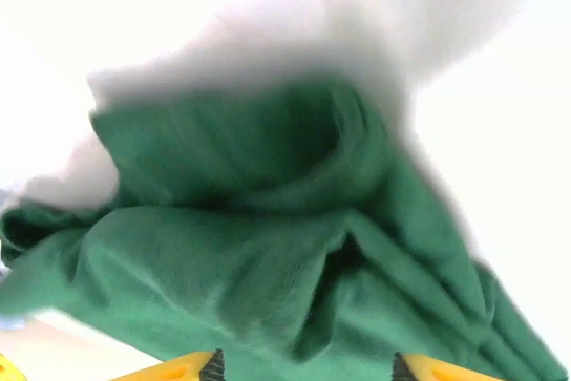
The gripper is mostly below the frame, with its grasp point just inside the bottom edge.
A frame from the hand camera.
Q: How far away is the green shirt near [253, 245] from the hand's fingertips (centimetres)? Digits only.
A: 3.5
